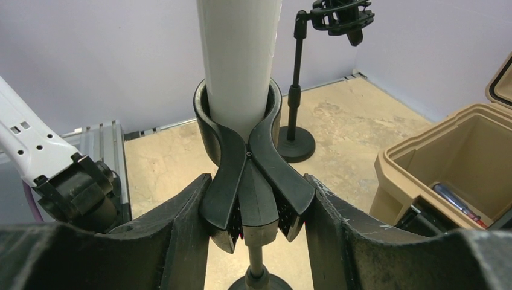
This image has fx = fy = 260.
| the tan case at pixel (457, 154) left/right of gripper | right |
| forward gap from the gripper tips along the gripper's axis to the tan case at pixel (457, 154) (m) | 0.213 |
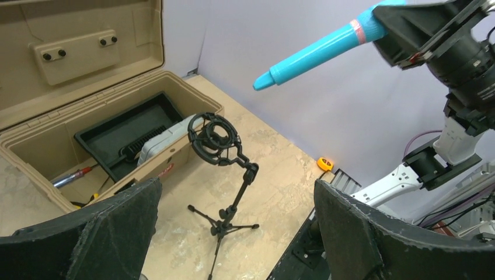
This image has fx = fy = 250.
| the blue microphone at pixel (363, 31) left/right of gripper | right |
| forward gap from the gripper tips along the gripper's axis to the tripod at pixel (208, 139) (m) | 0.182 |
